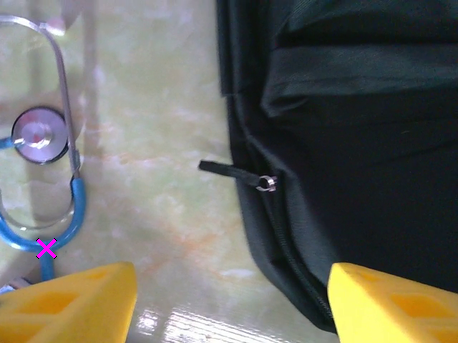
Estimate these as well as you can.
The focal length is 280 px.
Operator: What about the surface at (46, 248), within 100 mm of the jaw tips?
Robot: No.
